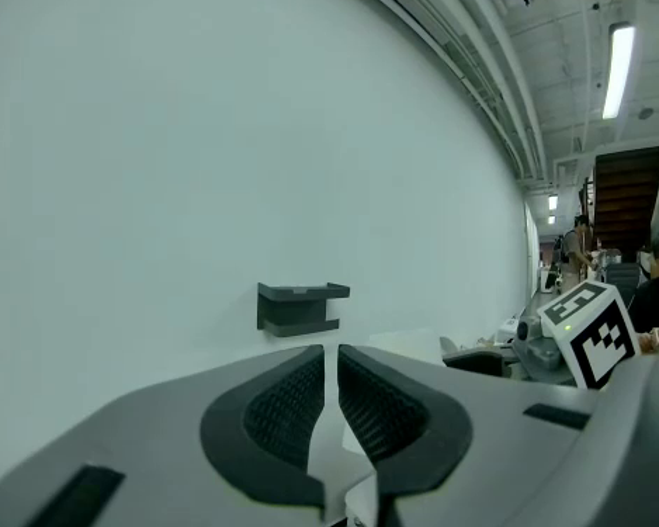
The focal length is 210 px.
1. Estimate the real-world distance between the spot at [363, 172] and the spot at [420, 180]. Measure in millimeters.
344mm
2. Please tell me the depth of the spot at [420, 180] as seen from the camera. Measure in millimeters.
790mm
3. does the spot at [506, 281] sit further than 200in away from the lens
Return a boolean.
false
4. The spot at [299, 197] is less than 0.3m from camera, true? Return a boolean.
false
